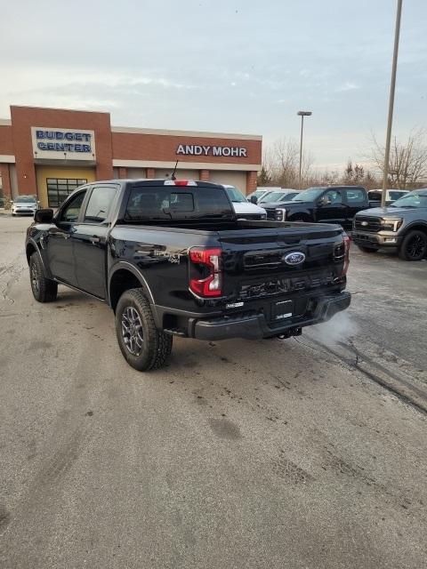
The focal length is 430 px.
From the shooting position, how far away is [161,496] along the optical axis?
251 cm

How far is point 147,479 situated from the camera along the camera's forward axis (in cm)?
265

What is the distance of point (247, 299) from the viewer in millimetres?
3559

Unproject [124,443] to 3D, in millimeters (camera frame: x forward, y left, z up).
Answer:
(3039, 638, -1134)

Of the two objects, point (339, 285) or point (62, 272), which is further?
point (62, 272)

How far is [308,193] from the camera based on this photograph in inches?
596

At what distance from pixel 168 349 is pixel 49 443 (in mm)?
1364

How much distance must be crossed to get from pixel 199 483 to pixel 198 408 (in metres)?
0.93

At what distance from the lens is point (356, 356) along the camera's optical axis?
4.62 m

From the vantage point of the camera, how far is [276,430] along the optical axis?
10.5 feet

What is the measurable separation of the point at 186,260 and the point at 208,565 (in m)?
2.06

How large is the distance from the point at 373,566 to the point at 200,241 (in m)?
2.28

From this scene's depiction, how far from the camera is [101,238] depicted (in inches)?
183

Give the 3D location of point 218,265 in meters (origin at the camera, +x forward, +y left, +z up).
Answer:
(3.31, -0.04, 0.15)

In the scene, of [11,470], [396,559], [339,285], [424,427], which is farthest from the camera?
[339,285]

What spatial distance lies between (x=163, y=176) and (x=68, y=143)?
902cm

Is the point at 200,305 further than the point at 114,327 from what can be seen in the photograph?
No

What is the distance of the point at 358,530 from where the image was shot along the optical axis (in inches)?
89.4

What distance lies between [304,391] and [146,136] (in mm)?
41174

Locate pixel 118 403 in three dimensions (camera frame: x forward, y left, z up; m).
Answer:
(3.62, 0.80, -1.01)

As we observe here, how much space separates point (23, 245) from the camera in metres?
14.5

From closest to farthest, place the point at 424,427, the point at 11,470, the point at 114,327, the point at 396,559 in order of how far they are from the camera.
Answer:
the point at 396,559, the point at 11,470, the point at 424,427, the point at 114,327

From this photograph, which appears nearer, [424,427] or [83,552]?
[83,552]
